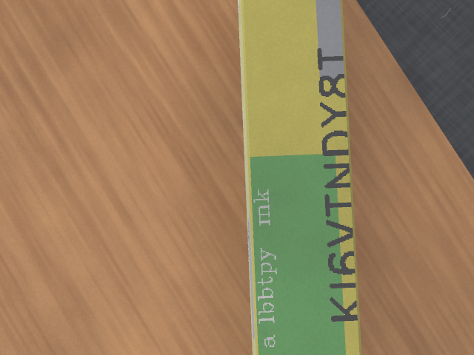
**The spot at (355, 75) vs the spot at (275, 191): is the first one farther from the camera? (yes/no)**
yes

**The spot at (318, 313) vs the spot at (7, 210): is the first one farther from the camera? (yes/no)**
no

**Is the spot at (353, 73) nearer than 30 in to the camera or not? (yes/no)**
yes

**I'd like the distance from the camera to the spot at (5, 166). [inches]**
roughly 19.1 in

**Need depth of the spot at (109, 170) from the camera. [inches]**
roughly 19.1 in

